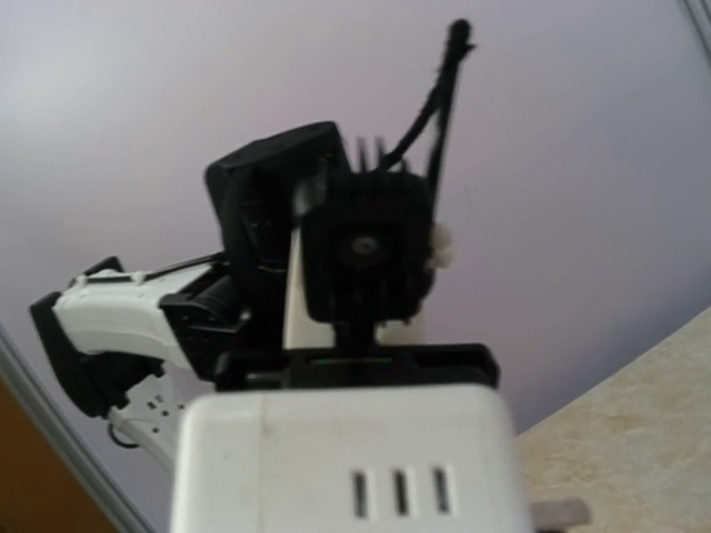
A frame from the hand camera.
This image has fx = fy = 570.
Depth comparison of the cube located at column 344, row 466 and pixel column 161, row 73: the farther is pixel column 161, row 73.
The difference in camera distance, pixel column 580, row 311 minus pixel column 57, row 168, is 10 centimeters.
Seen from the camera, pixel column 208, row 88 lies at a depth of 63 centimeters.
